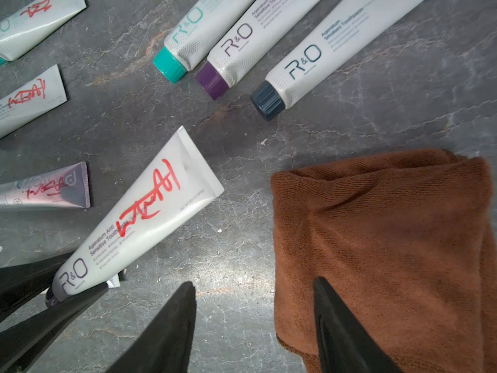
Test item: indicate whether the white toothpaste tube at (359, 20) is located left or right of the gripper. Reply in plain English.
Relative to my fingers, the white toothpaste tube at (359, 20) is on my right.

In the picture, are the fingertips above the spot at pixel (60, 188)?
No.

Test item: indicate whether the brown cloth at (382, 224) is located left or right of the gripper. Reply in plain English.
Relative to my fingers, the brown cloth at (382, 224) is on my right.

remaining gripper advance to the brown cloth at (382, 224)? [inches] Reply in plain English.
Ignoring sideways offset, the brown cloth at (382, 224) is ahead of the fingertips along the tool axis by 2.5in.

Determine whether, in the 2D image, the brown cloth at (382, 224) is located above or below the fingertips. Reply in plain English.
In the 2D image, the brown cloth at (382, 224) is above the fingertips.

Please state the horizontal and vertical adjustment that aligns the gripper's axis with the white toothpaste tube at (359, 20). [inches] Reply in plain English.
In the gripper frame, pointing the fingers straight at the white toothpaste tube at (359, 20) calls for a shift of 3.3in to the right and 4.8in up.

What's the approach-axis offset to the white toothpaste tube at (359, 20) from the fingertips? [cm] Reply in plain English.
Along the gripper's pointing direction, the white toothpaste tube at (359, 20) lies ahead of the fingertips by 13.8cm.

